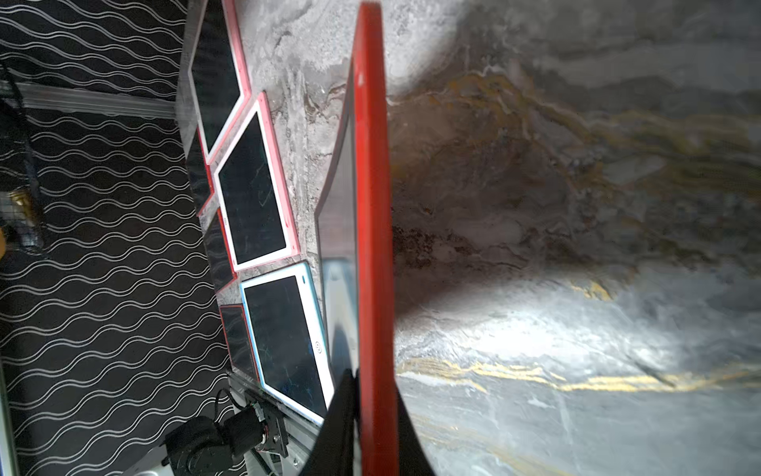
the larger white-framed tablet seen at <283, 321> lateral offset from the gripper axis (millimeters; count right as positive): -122
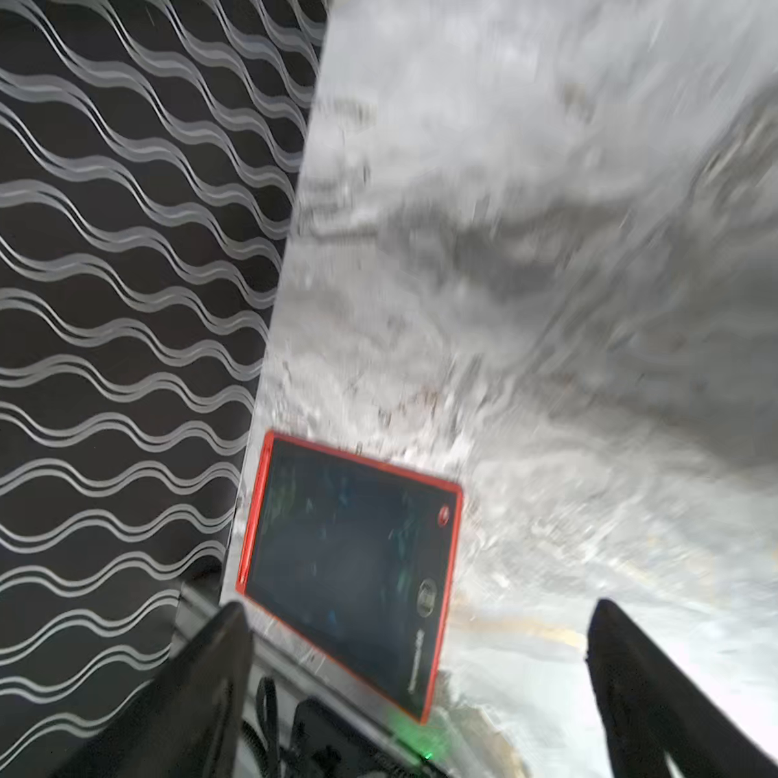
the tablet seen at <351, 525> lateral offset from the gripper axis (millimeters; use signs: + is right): -60
